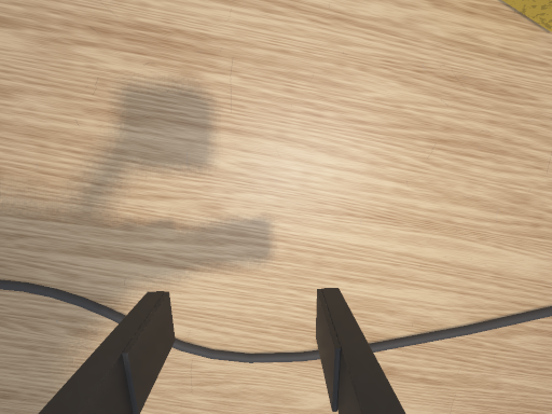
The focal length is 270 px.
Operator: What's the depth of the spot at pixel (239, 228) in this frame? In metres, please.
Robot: 0.189 meters
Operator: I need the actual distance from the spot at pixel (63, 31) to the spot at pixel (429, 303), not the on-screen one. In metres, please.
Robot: 0.309 meters
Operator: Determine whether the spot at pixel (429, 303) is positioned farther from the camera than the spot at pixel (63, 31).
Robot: Yes
